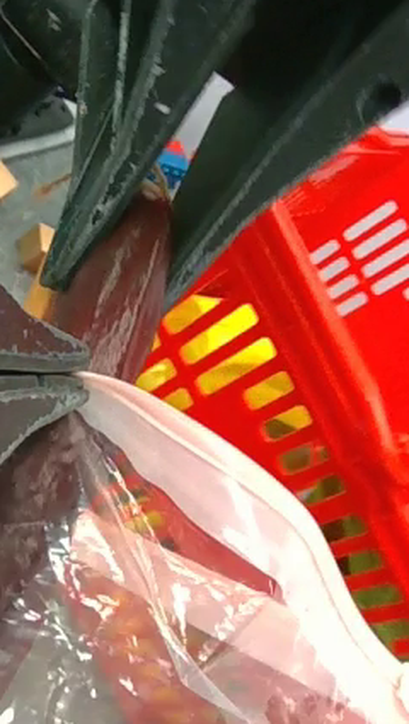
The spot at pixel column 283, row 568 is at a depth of 15.6 cm.
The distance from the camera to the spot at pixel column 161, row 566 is 14.2 cm.
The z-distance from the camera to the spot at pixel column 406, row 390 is 56.7 cm.
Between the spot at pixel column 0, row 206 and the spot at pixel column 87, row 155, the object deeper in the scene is the spot at pixel column 0, row 206.
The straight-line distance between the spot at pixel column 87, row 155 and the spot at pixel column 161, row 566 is 9.7 cm.
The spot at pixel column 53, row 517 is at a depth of 13.4 cm.
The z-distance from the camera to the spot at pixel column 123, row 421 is 14.1 cm.
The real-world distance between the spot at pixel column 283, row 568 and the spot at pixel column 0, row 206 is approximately 43.8 cm.
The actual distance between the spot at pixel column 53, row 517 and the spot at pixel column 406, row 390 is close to 46.9 cm.
